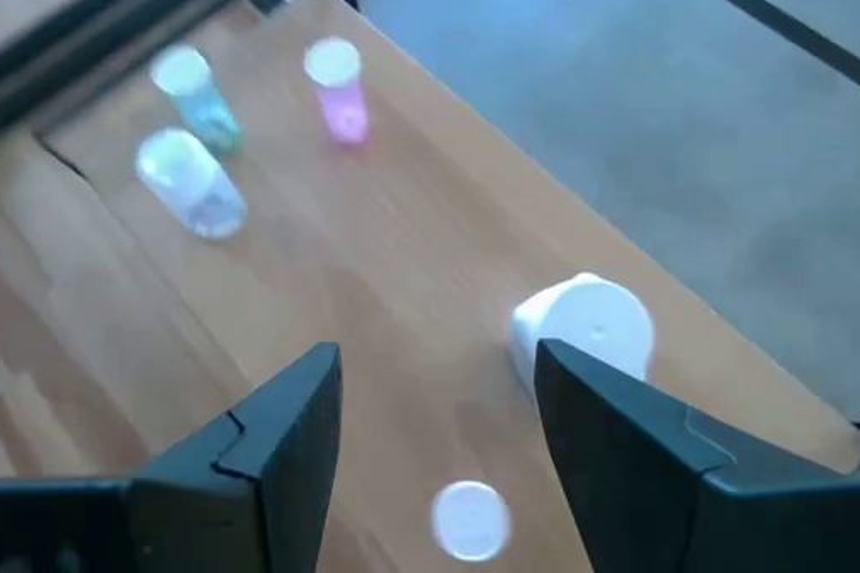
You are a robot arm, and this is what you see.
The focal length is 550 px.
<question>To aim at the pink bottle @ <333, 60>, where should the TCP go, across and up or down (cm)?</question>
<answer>4.0 centimeters left, then 5.7 centimeters up</answer>
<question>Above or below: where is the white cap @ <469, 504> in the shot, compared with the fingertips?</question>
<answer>Below</answer>
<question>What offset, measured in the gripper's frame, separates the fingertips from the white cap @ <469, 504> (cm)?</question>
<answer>1.7 centimeters right, then 9.3 centimeters down, then 6.0 centimeters forward</answer>
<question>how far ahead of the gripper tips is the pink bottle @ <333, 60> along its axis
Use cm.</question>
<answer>Approximately 19.1 centimeters</answer>
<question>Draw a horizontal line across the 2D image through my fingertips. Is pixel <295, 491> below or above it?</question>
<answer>Below</answer>
